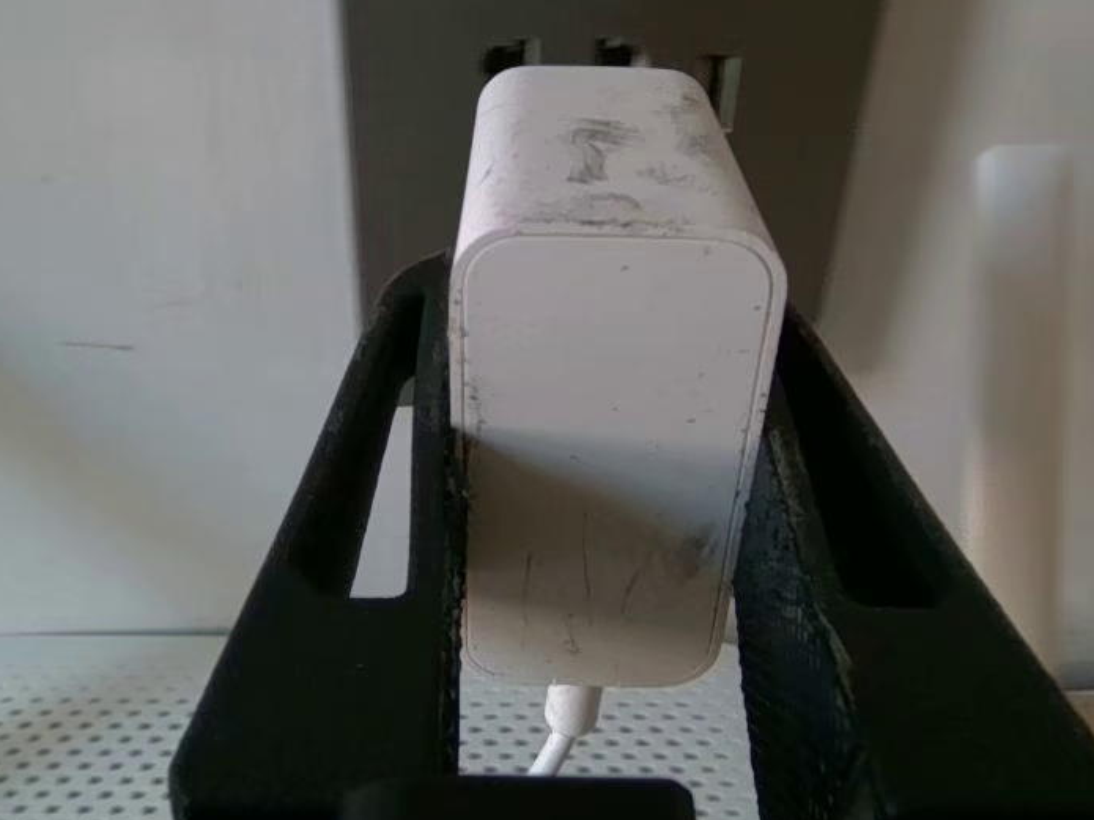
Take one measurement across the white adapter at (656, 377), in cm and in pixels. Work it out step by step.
Physical size ~ 2.9 cm
Edge pixels: (451, 374), (769, 379)
Size in pixels = sqrt((769 - 451)**2 + (379 - 374)**2) = 318 px
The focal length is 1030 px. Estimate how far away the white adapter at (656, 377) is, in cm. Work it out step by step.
Depth = focal length * physical size / size in pixels = 1030 * 2.9 / 318 = 9.4 cm
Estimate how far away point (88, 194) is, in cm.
17.7
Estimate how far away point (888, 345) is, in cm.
20.5
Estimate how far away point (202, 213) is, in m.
0.18
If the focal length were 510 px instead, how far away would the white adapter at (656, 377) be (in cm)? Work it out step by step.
Depth = focal length * physical size / size in pixels = 510 * 2.9 / 318 = 4.7 cm
